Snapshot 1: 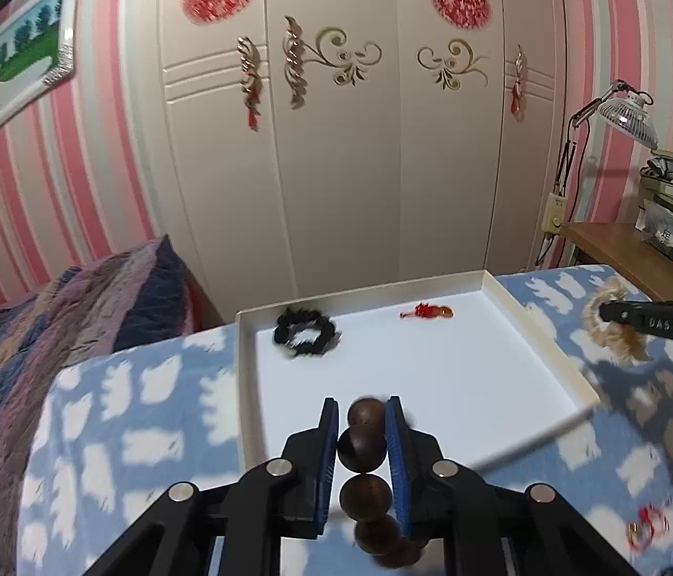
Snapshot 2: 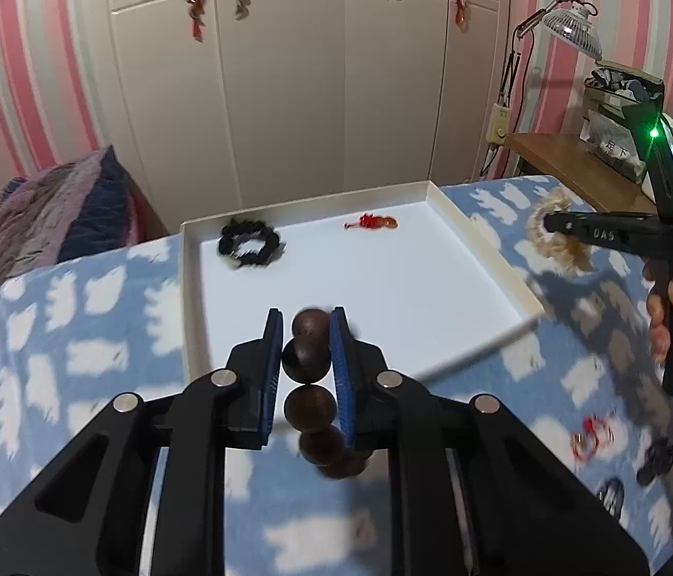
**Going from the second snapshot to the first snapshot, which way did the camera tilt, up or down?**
up

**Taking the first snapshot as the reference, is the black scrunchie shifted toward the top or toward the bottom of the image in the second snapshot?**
toward the top

